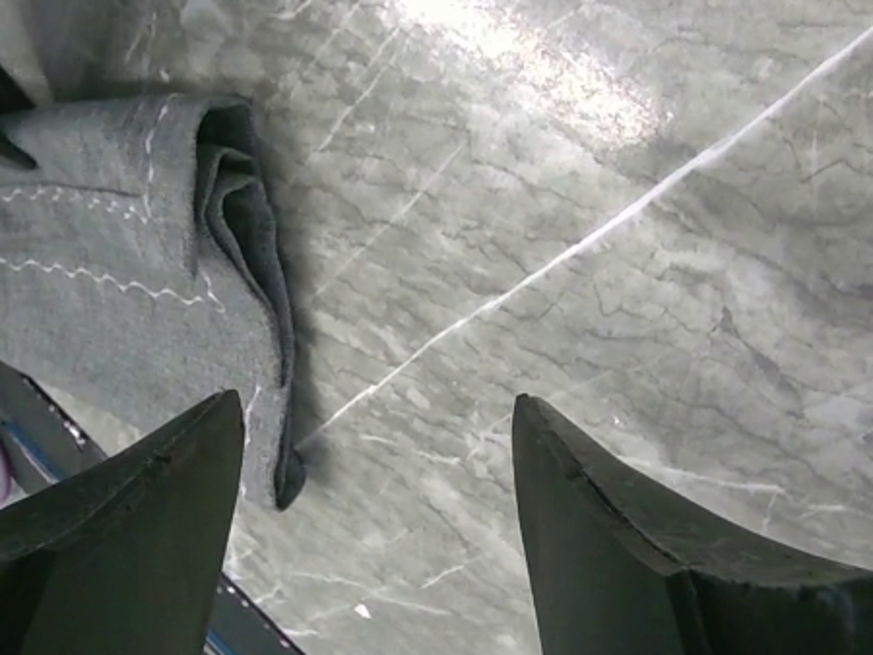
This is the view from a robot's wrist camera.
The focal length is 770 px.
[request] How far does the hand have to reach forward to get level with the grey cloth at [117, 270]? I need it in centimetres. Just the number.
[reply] 14.7
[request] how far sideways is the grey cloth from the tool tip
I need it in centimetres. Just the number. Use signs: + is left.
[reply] +12.0
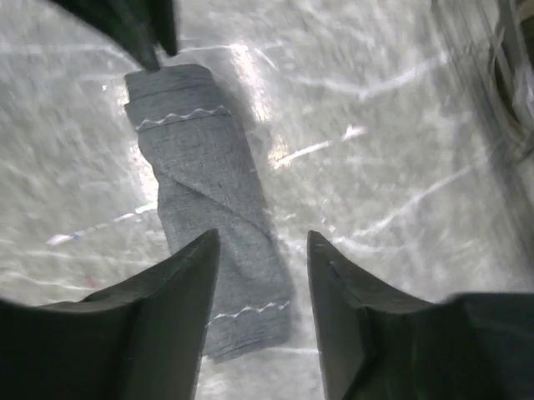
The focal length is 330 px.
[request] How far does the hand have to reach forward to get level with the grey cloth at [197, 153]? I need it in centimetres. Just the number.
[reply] 12.6
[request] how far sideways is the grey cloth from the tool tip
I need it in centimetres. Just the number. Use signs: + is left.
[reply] +6.0
